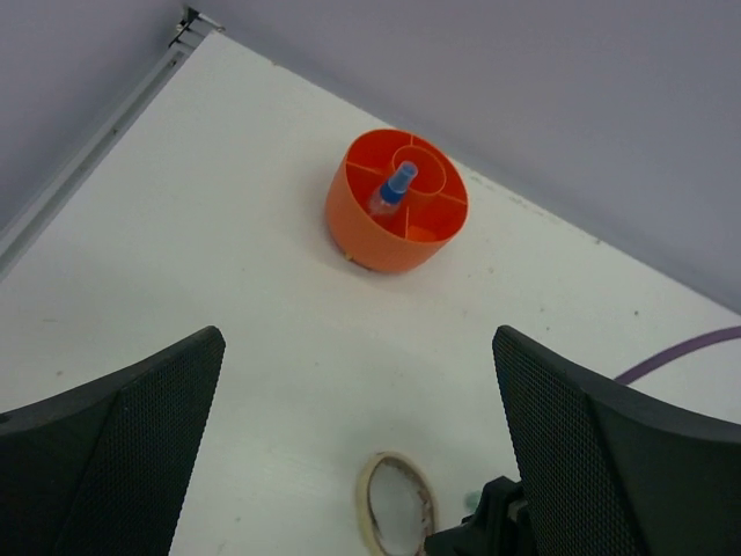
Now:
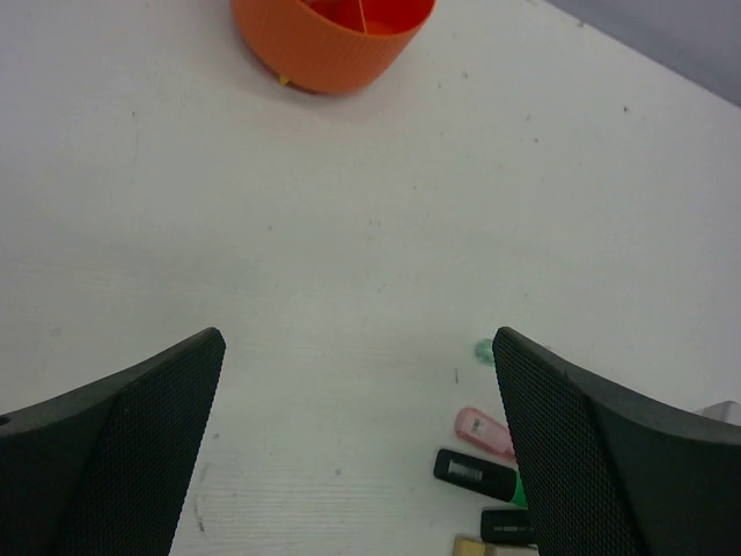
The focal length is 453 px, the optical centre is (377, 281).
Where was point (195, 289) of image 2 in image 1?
[249, 394]
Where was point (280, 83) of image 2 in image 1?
[345, 258]
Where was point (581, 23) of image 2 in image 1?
[598, 241]
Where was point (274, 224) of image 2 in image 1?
[318, 357]
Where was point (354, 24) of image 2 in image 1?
[399, 232]
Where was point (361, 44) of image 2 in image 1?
[404, 245]
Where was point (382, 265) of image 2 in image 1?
[395, 406]
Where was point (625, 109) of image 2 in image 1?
[635, 313]
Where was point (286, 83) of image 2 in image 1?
[349, 259]
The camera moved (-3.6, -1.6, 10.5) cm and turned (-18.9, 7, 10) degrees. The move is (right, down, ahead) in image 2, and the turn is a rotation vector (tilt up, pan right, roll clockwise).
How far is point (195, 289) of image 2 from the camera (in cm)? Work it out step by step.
Match in image 1: (249, 394)
Lens distortion: small
Without the rotation = (249, 394) rotated by (18.9, -7, -10) degrees = (201, 270)
Shift in y = 270 − 289 = -19 px
Pixels from centre = 270 − 281 = -11 px
Depth = (focal length × move down − pixels from centre × move ahead) / shift = (453 × (-1.6) − (-11) × 10.5) / (-19) = (-724.8 − (-115.5)) / (-19) = -609.3 / (-19) = 32.1 cm
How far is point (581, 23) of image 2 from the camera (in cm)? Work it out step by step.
Match in image 1: (598, 241)
Lens distortion: small
Without the rotation = (598, 241) rotated by (18.9, -7, -10) degrees = (527, 50)
Shift in x = 527 − 581 = -54 px
Pixels from centre = 527 − 377 = 150 px
Depth = (focal length × move right − pixels from centre × move ahead) / shift = (453 × (-3.6) − 150 × 10.5) / (-54) = (-1630.8 − 1575) / (-54) = -3205.8 / (-54) = 59.4 cm
